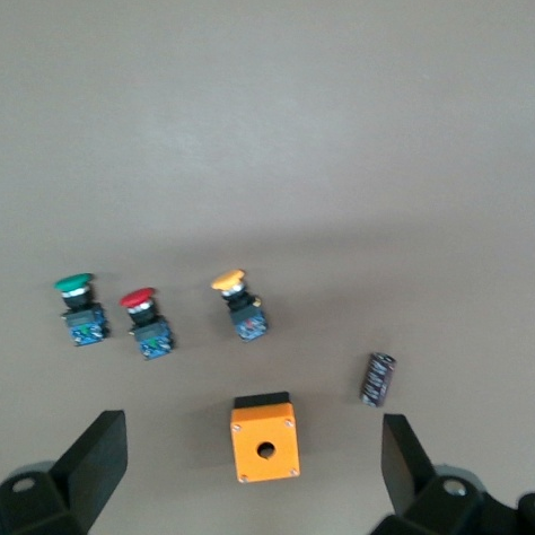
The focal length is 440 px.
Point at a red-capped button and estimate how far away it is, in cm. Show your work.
Location: (134, 298)
Edges: (120, 305), (154, 289)
Span in the image = √((154 - 120)² + (305 - 289)²) = 38 px
True span ≈ 4.1 cm
Depth = focal length × true span / span in the image = 440 × 4.1 / 38 = 47.5 cm
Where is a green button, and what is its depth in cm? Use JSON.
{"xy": [70, 283], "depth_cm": 48.4}
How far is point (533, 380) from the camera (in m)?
0.58
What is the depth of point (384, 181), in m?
0.52
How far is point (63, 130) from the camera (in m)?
0.48
